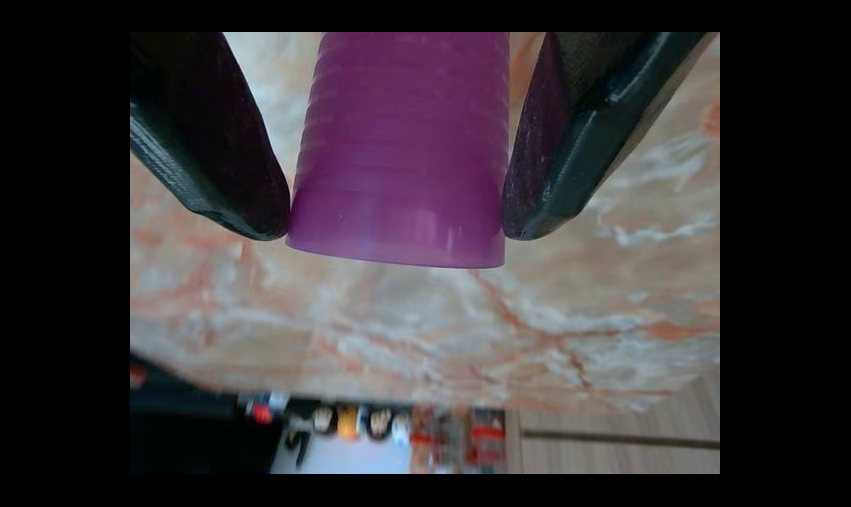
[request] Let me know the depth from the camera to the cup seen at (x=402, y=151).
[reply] 9.0 centimetres
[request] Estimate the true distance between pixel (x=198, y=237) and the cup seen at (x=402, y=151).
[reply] 32.6 centimetres
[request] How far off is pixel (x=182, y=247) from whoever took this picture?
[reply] 36.2 centimetres
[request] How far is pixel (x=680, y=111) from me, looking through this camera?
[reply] 20.6 centimetres
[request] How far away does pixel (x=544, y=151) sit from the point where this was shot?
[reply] 6.9 centimetres
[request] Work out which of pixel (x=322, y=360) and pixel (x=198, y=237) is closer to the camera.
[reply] Pixel (x=198, y=237)
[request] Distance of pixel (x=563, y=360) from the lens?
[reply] 50.9 centimetres
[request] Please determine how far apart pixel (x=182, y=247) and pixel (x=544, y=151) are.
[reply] 38.7 centimetres
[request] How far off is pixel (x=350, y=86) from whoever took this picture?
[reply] 9.5 centimetres
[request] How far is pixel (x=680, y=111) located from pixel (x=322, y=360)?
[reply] 55.6 centimetres
